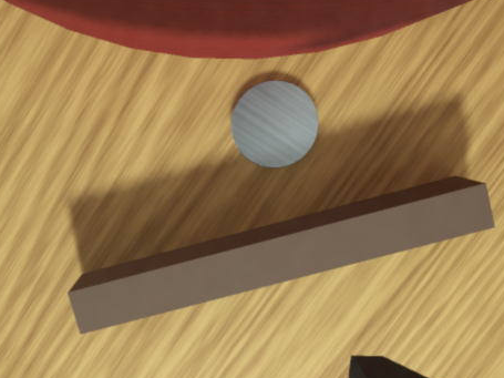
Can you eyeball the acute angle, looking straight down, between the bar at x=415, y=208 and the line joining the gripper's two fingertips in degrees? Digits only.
17
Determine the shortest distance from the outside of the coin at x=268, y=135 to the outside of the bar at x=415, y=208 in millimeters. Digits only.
14
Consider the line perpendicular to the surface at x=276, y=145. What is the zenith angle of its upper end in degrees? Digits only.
0
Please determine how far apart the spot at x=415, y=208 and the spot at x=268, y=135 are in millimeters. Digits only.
40
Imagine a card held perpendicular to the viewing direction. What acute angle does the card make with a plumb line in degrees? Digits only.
81
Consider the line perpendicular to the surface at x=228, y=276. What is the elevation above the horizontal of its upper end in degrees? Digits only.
90
